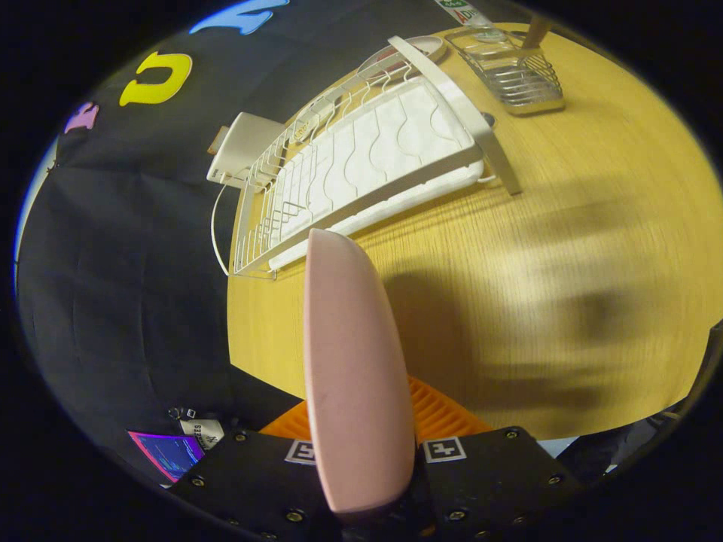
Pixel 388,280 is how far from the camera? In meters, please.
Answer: About 0.259 m from the camera.
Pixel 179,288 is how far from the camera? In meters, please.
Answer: About 0.847 m from the camera.
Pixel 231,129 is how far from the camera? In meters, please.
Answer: About 0.438 m from the camera.
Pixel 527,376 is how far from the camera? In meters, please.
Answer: About 0.144 m from the camera.
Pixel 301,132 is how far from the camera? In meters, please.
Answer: About 0.476 m from the camera.
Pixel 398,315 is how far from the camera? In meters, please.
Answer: About 0.244 m from the camera.
